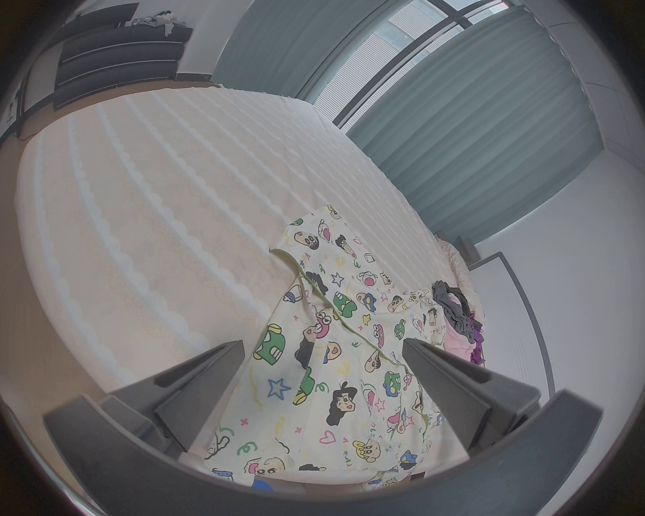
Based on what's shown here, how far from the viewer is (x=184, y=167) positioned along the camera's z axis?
0.215 meters

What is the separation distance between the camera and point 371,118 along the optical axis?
1159mm

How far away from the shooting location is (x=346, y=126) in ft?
4.276

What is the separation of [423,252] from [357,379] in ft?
2.465

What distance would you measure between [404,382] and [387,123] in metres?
1.633

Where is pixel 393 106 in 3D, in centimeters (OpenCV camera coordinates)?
(56.9, -119.4, 104.1)

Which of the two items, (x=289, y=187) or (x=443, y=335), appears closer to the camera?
(x=289, y=187)

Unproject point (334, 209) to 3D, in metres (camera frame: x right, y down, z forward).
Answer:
(0.031, -0.118, 0.415)

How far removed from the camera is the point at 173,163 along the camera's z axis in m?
0.203

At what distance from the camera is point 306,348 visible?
0.640 feet

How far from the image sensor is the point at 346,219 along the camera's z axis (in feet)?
1.450

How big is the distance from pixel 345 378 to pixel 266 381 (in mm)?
122

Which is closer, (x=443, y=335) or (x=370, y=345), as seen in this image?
(x=370, y=345)

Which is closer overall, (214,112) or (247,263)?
(247,263)

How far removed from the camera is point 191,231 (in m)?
0.186

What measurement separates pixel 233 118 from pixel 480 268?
1.955 metres

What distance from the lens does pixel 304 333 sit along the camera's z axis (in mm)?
207

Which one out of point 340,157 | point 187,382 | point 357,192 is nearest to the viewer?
point 187,382

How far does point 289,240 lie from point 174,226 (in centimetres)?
15.9

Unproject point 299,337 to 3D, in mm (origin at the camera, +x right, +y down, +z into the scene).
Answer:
(-27, 97, 199)

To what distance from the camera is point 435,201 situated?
139.1 centimetres

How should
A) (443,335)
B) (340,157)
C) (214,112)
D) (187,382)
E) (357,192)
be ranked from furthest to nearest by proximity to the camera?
(340,157), (357,192), (443,335), (214,112), (187,382)

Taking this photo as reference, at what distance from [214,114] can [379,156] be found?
4.472 feet
